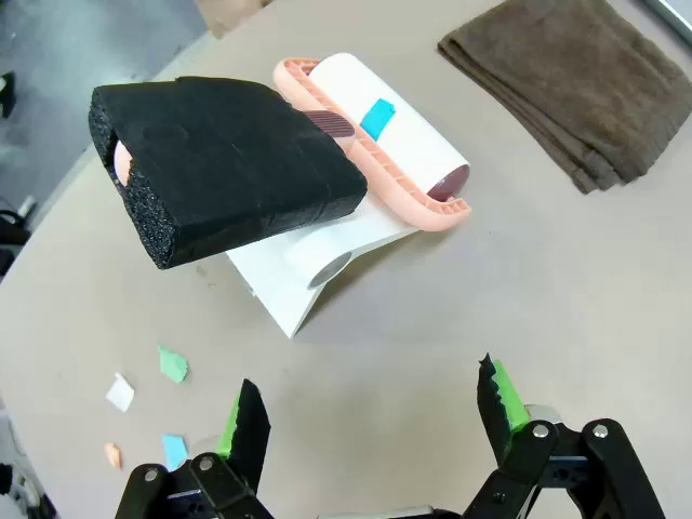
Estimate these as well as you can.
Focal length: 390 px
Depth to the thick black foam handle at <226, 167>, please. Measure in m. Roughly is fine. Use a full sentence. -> The z-distance from the camera to the thick black foam handle at <226, 167> is 0.11 m.
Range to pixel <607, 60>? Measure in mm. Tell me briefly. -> The depth of pixel <607, 60> is 227 mm.
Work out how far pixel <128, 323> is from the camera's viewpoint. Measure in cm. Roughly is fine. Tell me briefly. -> The camera is separated from pixel <128, 323> by 27 cm.
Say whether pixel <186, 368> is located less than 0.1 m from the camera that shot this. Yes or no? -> No
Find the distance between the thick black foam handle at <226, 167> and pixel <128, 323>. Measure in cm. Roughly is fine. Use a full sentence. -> Pixel <128, 323> lies at a distance from the thick black foam handle at <226, 167> of about 21 cm.
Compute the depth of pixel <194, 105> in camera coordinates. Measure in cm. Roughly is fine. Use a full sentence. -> From where the picture was taken, pixel <194, 105> is about 12 cm away.
